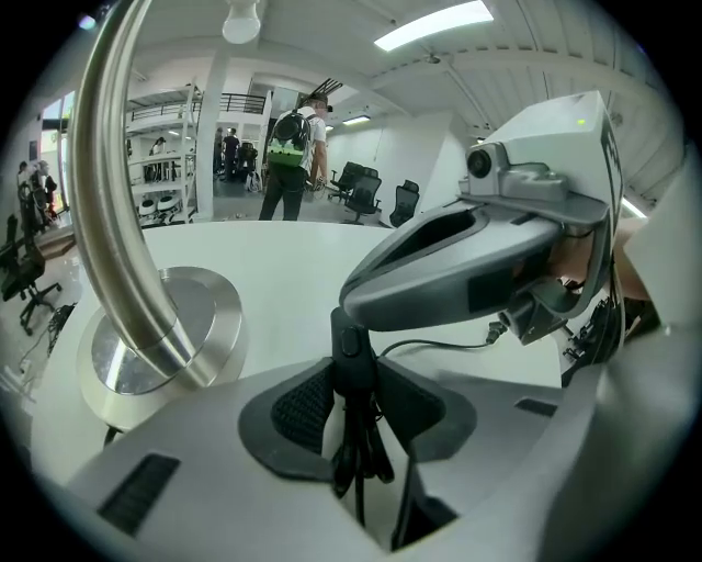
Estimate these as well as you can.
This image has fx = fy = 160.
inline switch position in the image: <351, 362>
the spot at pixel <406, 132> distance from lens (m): 2.751
